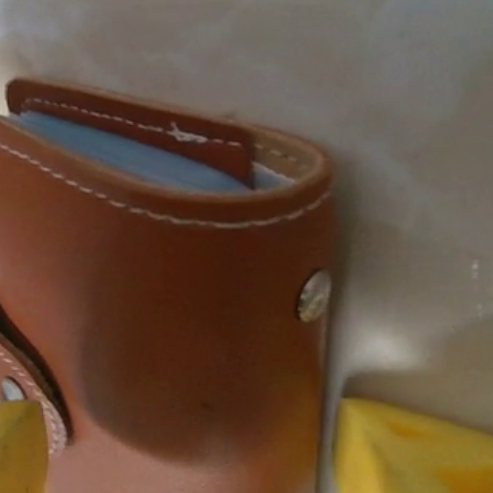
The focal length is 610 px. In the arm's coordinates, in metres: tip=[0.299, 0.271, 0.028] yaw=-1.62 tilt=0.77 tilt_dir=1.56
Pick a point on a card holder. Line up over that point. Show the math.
Card holder: at (156, 332)
Spot straight below the gripper: (190, 428)
Gap right in the image ≈ 0.000 m
Gap up in the image ≈ 0.023 m
Image right, in the arm's axes = (cos(yaw), sin(yaw)) = (cos(-1.62), sin(-1.62)) = (-0.049, -0.999)
Image up, in the arm's axes = (-sin(yaw), cos(yaw)) = (0.999, -0.049)
Move = gap right * image right + gap up * image up = 0.000 * (-0.049, -0.999) + 0.023 * (0.999, -0.049) = (0.023, -0.001) m
Target = tip + move = (0.299, 0.271) + (0.023, -0.001) = (0.322, 0.270) m
Length of the move = sqrt(0.023^2 + (-0.001)^2) = 0.023 m
Lined up before moving (within 0.02 m)? 0.023 >= 0.02, so no
